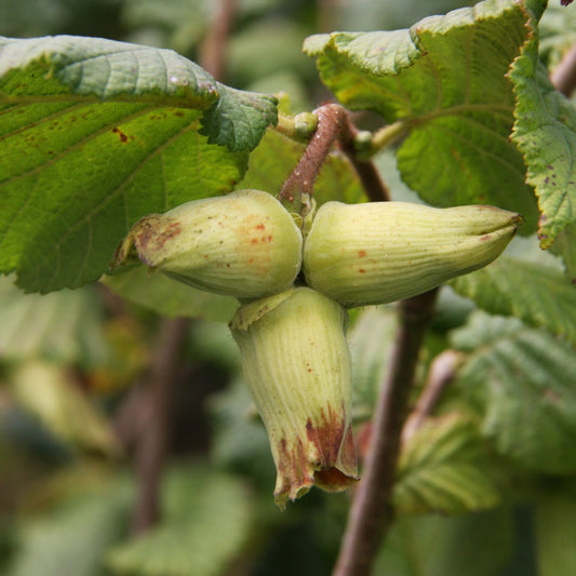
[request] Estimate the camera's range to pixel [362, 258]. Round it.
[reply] Roughly 9 inches
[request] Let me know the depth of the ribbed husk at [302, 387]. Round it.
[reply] Roughly 9 inches
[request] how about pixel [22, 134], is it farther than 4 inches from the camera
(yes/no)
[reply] Yes
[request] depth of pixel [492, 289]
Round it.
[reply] Roughly 12 inches
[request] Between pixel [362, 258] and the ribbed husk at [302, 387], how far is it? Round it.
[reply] Roughly 1 inch
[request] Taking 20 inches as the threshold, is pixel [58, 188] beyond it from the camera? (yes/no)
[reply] No
